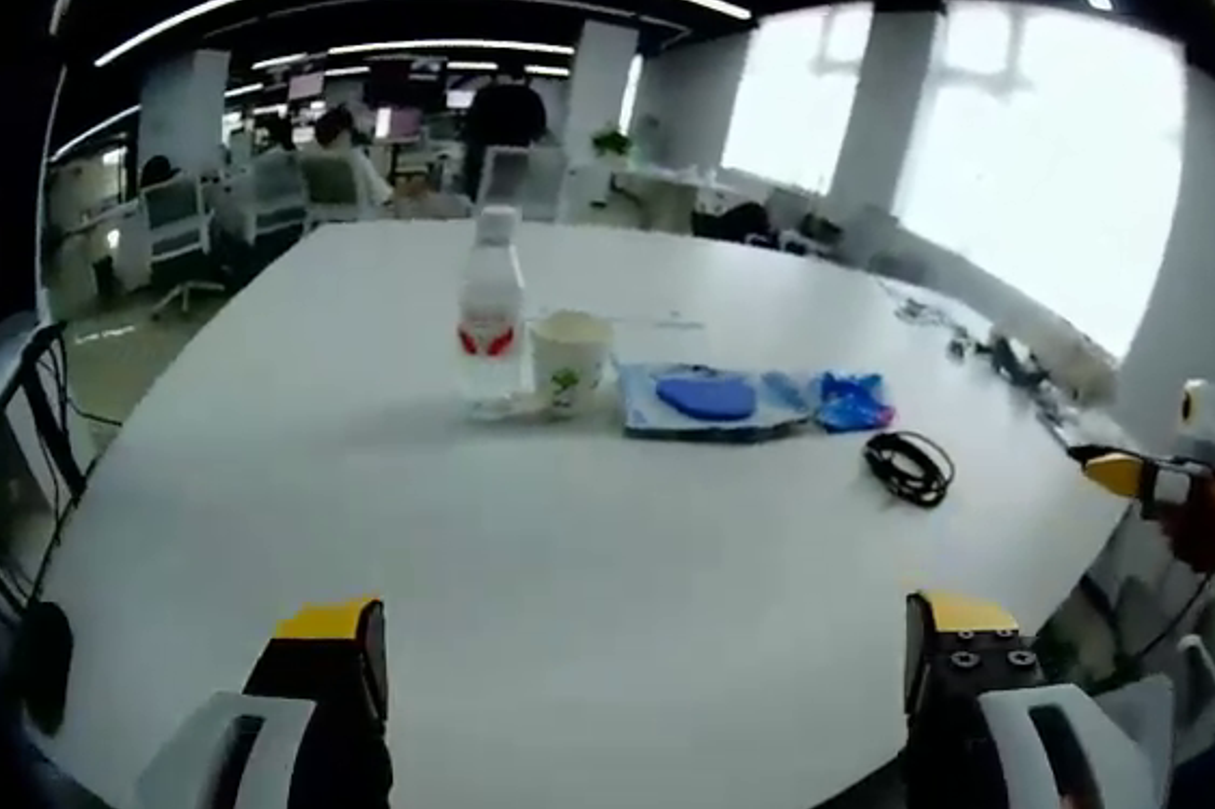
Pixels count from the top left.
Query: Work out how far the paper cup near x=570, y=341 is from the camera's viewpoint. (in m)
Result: 0.359 m
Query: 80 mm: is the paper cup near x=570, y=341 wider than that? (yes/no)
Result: No
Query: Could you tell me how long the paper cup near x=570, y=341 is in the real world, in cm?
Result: 9.3 cm
